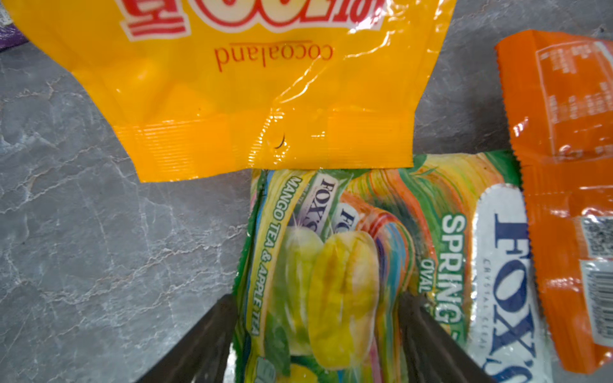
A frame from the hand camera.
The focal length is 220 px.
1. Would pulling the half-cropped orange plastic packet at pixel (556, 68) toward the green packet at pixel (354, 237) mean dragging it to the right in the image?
no
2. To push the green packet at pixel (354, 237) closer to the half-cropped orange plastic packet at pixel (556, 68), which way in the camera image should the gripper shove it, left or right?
right
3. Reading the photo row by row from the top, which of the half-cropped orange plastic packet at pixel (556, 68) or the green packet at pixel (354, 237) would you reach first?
the half-cropped orange plastic packet
